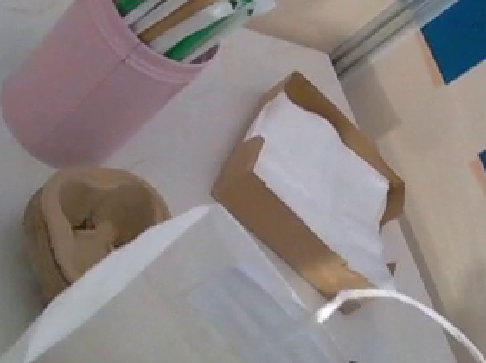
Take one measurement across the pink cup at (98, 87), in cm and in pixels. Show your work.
True size ≈ 9.4 cm
Edge pixels: (44, 41), (141, 125)
Size in pixels = √((141 − 44)² + (125 − 41)²) = 128 px
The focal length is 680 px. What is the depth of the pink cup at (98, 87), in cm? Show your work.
Depth = focal length × true size ÷ size in pixels = 680 × 9.4 ÷ 128 = 49.9 cm
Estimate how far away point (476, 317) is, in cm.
89.9
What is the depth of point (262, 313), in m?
0.283
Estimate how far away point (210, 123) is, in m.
0.732
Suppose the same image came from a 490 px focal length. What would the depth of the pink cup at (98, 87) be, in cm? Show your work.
Depth = focal length × true size ÷ size in pixels = 490 × 9.4 ÷ 128 = 36.0 cm
